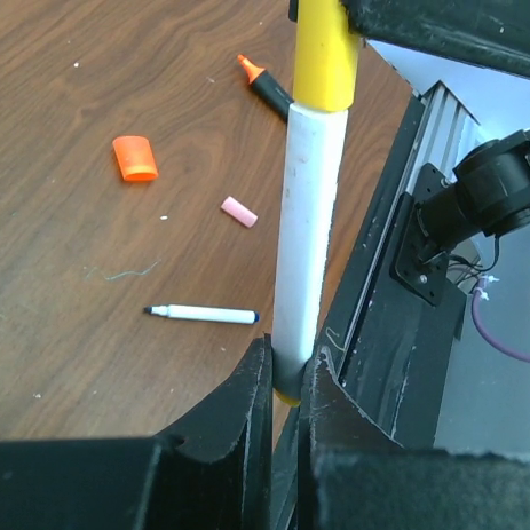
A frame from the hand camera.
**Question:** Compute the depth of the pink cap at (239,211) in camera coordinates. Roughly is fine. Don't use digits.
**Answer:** Thirty-eight centimetres.

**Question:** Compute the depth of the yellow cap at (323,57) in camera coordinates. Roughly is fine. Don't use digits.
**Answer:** Eight centimetres.

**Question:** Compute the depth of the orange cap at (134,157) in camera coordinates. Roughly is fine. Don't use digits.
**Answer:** Thirty-three centimetres.

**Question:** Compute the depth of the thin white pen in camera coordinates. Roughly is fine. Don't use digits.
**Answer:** Thirty-three centimetres.

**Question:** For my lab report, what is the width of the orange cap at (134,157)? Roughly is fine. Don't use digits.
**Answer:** Three centimetres.

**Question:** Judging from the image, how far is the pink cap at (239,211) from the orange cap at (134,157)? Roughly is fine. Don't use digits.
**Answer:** Nine centimetres.

